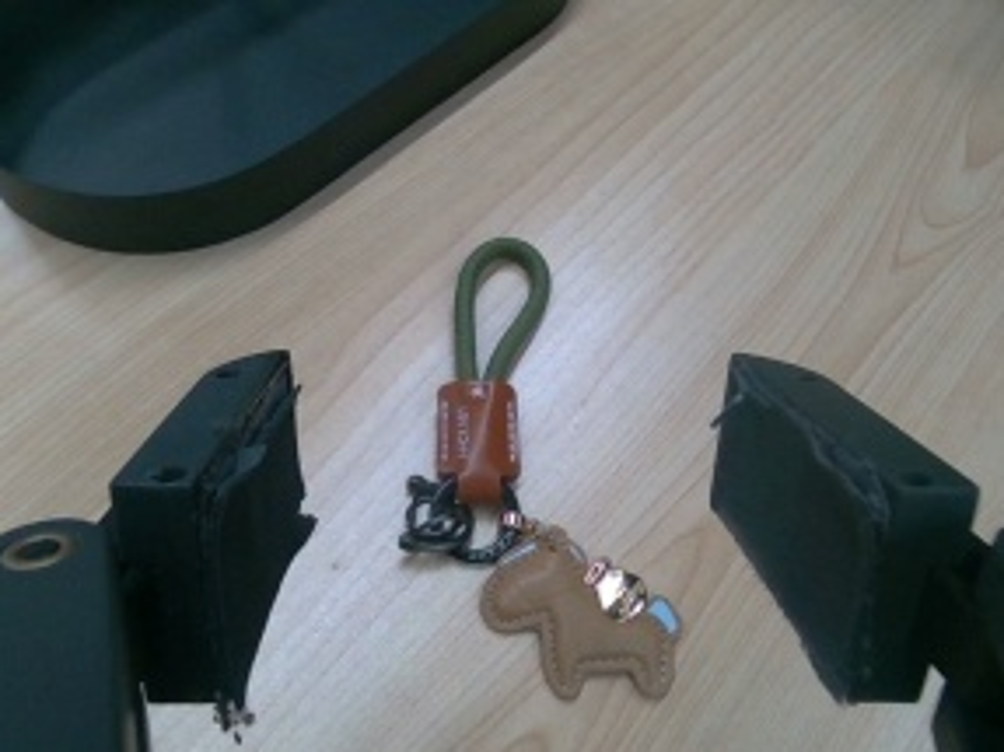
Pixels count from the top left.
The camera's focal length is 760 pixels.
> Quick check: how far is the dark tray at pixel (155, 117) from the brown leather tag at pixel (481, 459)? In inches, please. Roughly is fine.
8 in.
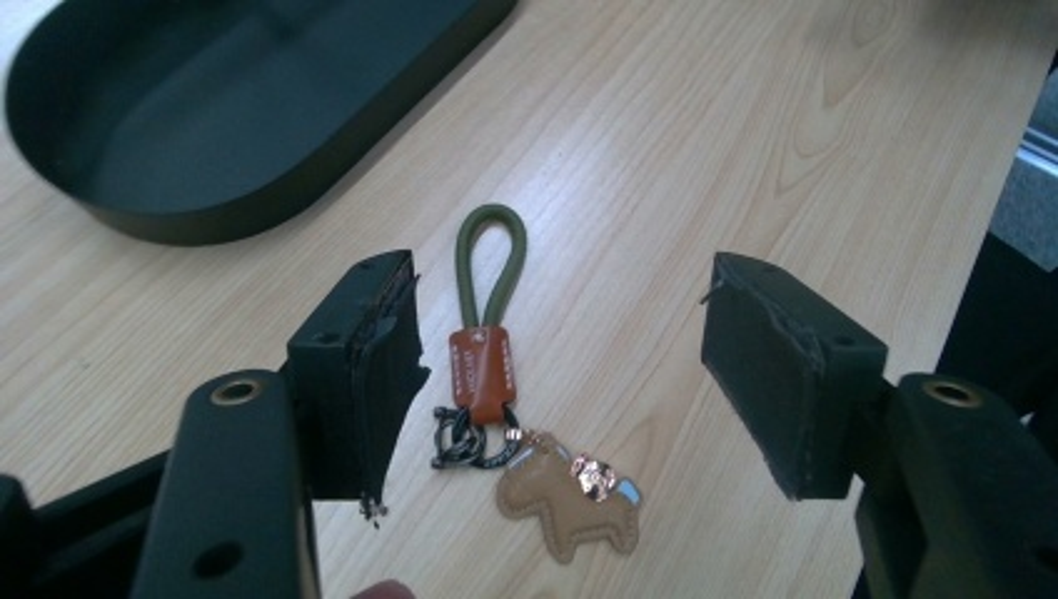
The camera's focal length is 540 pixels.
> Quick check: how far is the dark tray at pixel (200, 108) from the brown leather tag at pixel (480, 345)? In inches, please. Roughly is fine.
8 in.
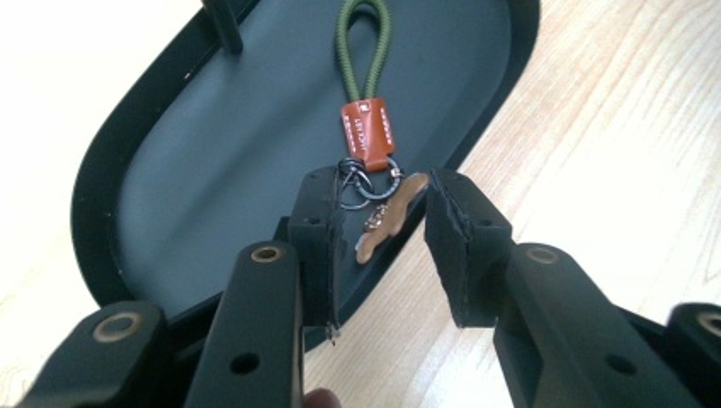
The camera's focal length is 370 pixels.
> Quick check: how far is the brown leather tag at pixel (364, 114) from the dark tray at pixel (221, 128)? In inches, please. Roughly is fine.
3 in.
